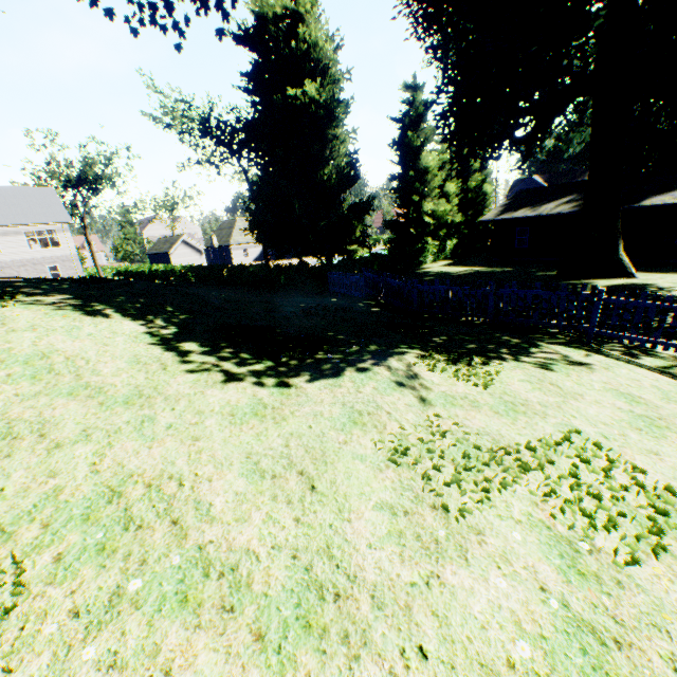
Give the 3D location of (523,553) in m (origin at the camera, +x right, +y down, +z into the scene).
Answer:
(1.56, 1.82, 2.86)

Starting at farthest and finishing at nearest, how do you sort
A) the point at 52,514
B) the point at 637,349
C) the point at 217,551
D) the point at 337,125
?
1. the point at 337,125
2. the point at 637,349
3. the point at 52,514
4. the point at 217,551

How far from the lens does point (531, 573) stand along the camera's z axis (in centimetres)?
271

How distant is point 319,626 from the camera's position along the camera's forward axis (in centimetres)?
232

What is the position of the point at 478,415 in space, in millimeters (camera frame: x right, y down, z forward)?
(2010, 1100, 4855)

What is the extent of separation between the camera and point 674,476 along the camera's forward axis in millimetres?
3904

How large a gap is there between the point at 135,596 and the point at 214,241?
63.7m

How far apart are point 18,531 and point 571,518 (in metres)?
5.01

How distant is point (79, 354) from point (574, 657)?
7.68 metres

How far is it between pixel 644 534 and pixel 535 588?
51.7 inches

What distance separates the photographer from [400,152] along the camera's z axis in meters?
32.2

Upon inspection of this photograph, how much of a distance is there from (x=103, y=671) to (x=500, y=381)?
5958 mm

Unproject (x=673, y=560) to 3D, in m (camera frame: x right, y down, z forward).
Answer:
(2.88, 1.90, 2.91)

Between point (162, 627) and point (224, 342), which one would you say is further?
point (224, 342)

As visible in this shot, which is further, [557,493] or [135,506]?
[557,493]

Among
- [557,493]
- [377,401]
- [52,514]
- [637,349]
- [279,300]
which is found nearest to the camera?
[52,514]

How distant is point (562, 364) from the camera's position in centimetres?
686

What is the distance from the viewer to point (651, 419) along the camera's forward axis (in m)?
5.02

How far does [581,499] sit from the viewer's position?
3.41 meters

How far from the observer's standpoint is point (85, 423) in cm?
436

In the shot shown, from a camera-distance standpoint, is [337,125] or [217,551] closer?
[217,551]

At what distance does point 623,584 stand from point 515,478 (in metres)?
1.13

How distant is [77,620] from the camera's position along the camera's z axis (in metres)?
2.27
